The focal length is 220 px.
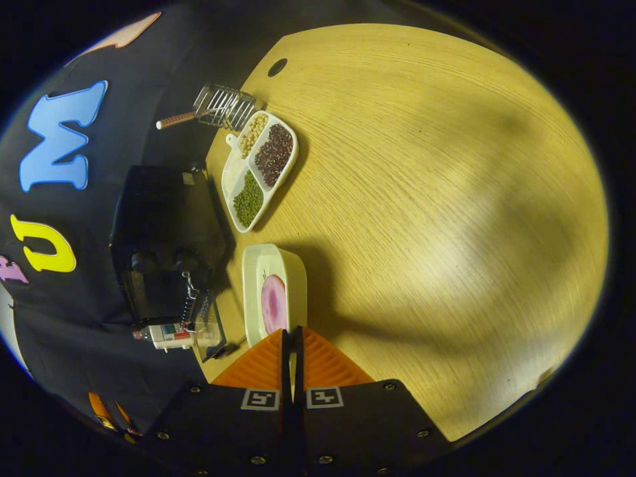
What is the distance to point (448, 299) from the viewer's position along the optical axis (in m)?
0.102

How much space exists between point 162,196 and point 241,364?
1.036ft

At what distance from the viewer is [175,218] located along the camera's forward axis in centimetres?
25.5

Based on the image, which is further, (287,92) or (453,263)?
(287,92)

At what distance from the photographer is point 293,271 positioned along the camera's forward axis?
144 mm

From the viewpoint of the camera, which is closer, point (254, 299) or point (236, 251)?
point (254, 299)

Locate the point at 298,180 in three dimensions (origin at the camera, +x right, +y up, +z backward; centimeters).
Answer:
(-1.8, 6.3, -19.6)

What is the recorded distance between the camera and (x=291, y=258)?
15.0 centimetres

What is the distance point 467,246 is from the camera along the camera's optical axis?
0.317 feet

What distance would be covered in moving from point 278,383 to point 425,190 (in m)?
0.141

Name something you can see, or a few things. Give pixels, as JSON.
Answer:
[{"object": "food", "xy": [273, 303]}]

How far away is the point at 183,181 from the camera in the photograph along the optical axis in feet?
1.057

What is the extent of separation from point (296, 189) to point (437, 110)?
0.492 ft

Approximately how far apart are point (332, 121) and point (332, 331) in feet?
0.684

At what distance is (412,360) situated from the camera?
112mm

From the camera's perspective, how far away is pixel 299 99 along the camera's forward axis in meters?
0.193

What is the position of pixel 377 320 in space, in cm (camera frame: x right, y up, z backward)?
(4.4, -6.5, -13.6)

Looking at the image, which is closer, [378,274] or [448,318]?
[448,318]
